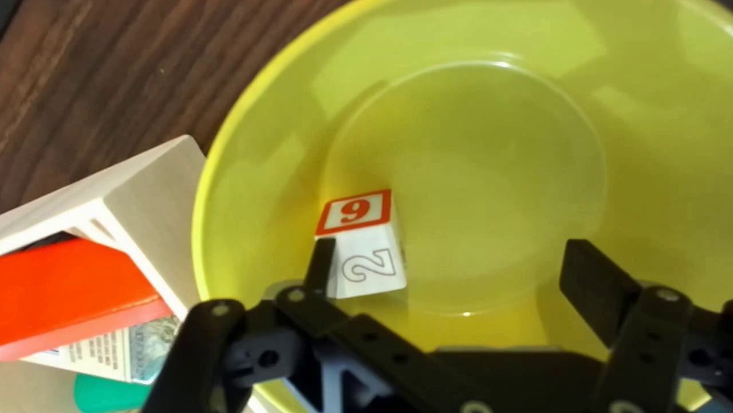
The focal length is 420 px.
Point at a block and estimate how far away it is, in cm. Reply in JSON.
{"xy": [357, 221], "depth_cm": 15.7}
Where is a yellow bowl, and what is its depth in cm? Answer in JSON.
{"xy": [533, 112], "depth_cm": 15.9}
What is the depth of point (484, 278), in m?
0.199
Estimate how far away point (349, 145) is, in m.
0.169
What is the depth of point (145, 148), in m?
0.182
